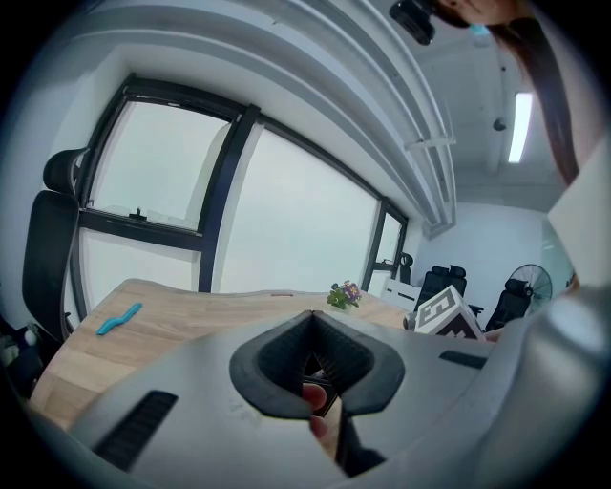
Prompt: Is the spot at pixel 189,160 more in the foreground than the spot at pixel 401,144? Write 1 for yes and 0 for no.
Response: 1

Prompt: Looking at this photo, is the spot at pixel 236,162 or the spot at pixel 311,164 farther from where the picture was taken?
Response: spot at pixel 311,164

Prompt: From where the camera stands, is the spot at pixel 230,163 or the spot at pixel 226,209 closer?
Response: spot at pixel 230,163

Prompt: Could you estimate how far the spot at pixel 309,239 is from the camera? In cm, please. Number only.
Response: 117.6

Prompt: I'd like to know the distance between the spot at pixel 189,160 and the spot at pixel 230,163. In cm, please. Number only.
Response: 25.5

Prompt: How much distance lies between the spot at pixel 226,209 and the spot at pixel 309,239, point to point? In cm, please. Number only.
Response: 65.8

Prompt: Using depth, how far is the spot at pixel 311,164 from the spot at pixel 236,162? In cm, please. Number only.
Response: 60.1

